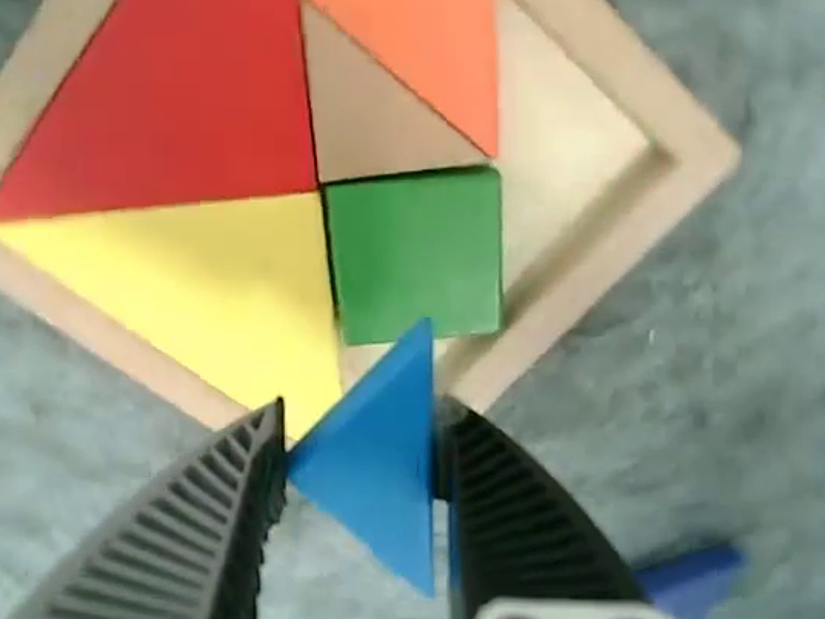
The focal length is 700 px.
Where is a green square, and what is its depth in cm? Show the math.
Location: (419, 253)
Edge pixels: (329, 263), (503, 248)
Apparent size = sqrt((503 - 329)^2 + (263 - 248)^2) = 175 px
Physical size ≈ 3.4 cm
Distance from the camera = focal length * physical size / apparent size = 700 * 3.4 / 175 = 13.6 cm
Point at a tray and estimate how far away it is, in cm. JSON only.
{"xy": [681, 170], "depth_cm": 13.5}
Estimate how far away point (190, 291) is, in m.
0.136
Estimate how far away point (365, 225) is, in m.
0.131
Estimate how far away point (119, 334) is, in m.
0.141
